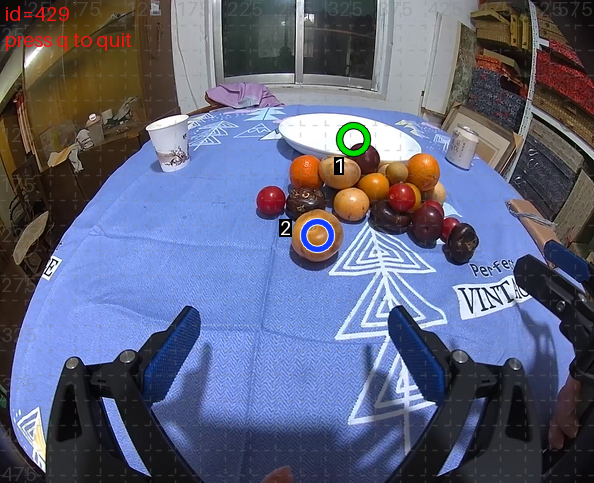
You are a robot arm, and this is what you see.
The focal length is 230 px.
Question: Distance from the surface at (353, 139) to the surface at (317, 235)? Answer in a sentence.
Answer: The direct distance between the surface at (317, 235) and the surface at (353, 139) works out to 32.1 centimeters.

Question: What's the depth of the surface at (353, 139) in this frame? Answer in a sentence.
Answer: The estimated depth of the surface at (353, 139) from the camera is 41.0 centimeters.

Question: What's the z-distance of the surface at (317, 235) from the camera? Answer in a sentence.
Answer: The z-distance from the camera to the surface at (317, 235) is 18.3 centimeters.

